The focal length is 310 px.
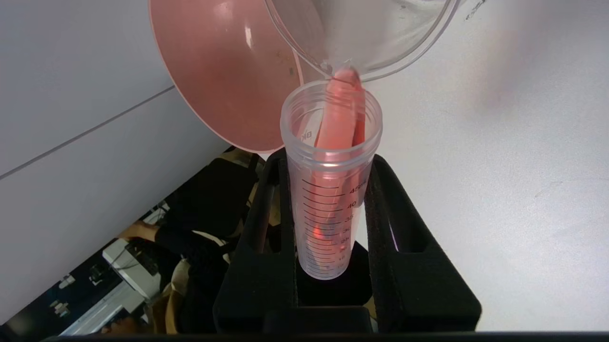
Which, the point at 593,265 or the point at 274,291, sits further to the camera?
the point at 593,265

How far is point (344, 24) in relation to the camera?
0.236 metres

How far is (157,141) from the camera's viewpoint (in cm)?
50.9

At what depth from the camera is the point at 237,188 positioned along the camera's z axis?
1.210 metres

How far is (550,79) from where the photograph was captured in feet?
0.583

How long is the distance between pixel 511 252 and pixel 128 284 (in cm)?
233.4

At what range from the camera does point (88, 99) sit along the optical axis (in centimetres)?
32.8

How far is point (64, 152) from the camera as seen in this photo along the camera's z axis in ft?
1.158

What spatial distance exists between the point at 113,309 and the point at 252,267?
2.437 m

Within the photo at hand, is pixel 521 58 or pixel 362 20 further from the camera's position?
pixel 362 20

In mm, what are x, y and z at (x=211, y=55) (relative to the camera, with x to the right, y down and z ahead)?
(-83, -104, 280)

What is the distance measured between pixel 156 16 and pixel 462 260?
354 mm

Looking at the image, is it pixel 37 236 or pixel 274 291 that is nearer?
pixel 274 291

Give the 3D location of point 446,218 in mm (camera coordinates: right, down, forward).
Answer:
(137, 47, 288)

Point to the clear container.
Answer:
(380,42)

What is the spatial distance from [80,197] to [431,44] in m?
0.486

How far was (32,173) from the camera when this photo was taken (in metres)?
0.336

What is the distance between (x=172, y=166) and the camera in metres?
0.629
